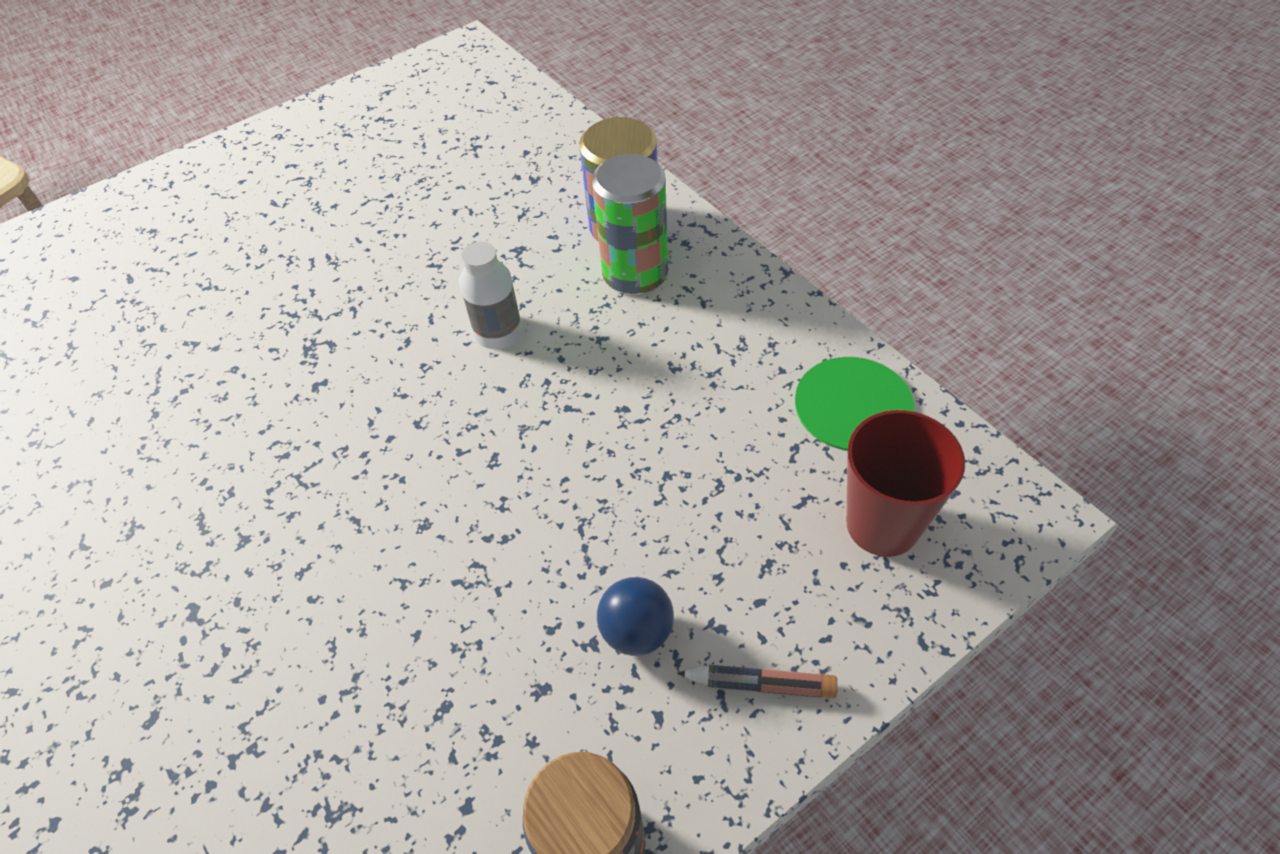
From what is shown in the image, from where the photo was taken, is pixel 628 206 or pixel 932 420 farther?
pixel 628 206

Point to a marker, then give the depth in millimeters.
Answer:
[765, 680], 649 millimeters

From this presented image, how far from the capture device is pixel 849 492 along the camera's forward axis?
683 millimetres

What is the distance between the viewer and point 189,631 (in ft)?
2.32

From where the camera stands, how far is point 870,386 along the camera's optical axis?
0.81 meters

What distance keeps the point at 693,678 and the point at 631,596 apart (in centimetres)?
7.6

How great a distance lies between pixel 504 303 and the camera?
825 millimetres

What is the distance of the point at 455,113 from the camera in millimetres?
1088

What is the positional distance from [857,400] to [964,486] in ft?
0.38

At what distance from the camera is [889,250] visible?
6.953ft

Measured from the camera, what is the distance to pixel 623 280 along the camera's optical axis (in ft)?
2.89

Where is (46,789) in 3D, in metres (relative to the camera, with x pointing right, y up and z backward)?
(-0.415, -0.254, -0.642)

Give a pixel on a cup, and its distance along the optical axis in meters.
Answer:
[901,472], 0.723 meters

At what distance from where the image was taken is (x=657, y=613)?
646 millimetres

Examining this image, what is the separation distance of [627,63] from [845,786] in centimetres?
201.8

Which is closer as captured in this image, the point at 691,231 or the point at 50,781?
the point at 50,781

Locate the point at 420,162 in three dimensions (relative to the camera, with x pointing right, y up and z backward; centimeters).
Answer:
(-24.8, 29.9, -103.6)

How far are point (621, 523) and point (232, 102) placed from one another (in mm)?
2377

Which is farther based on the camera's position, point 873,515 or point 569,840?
point 873,515
